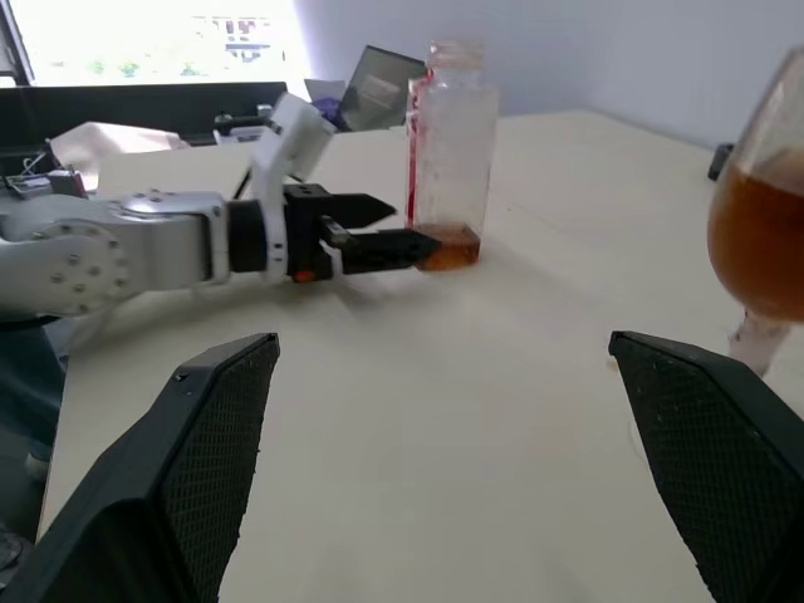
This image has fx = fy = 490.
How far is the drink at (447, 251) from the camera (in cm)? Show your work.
Physical size ≈ 3.4 cm
Edges: (447, 224), (447, 269)
Apparent size = 269 − 224 = 45 px
Distance = focal length × physical size ÷ apparent size = 490 × 3.4 ÷ 45 = 37.0 cm
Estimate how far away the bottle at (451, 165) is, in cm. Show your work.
Physical size ≈ 15.4 cm
Edges: (449, 268), (455, 41)
Apparent size = √((455 − 449)² + (268 − 41)²) = 227 px
Distance = focal length × physical size ÷ apparent size = 490 × 15.4 ÷ 227 = 33.2 cm
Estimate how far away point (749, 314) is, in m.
0.192
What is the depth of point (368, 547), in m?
0.188
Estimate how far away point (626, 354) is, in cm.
9.8
